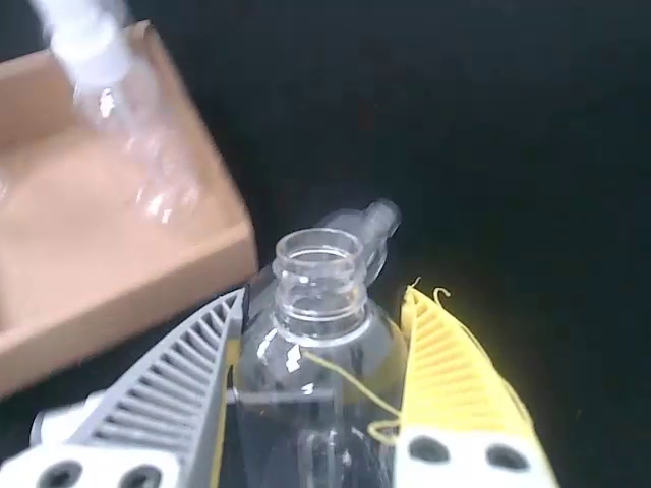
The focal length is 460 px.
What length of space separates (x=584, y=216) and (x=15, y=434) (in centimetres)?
35.2

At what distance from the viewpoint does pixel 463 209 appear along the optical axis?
30.1 cm

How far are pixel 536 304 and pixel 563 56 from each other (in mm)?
216

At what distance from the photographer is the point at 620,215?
0.30 m

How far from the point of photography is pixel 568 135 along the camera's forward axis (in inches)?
13.01

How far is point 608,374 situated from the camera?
9.98 inches

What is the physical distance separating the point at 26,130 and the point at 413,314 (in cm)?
30.1

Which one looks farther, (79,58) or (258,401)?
(79,58)

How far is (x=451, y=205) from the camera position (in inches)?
11.89

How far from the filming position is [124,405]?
0.283ft

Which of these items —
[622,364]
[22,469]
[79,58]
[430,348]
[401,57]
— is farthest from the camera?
[401,57]

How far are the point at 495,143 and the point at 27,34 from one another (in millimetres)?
382

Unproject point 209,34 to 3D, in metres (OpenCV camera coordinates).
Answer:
(-0.084, -0.165, 0.376)

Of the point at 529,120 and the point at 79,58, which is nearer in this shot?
the point at 79,58

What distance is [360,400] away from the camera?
0.11 metres

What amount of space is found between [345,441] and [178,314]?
171 millimetres

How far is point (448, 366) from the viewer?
0.10 meters

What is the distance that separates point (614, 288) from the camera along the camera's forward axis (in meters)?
0.28

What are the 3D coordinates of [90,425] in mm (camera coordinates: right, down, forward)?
(-38, 32, 80)

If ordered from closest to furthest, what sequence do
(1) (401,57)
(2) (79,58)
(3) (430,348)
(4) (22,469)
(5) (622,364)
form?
(4) (22,469)
(3) (430,348)
(2) (79,58)
(5) (622,364)
(1) (401,57)

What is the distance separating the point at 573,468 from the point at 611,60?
0.31 metres

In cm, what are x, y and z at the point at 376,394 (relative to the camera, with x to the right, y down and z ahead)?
(1.5, 3.6, 10.7)
